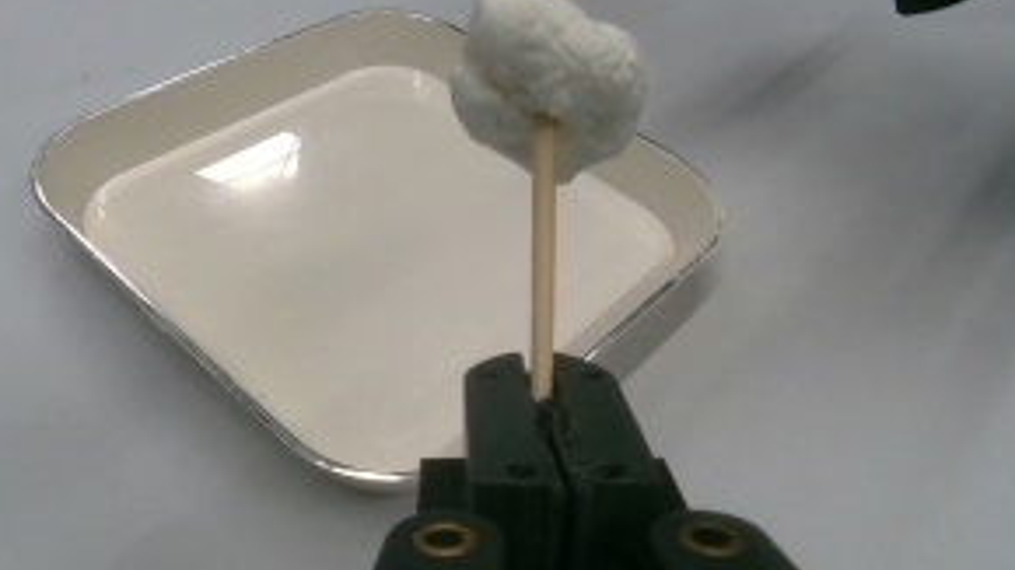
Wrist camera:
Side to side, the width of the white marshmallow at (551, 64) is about 2.7 cm.
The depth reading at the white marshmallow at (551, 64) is 10.0 cm.
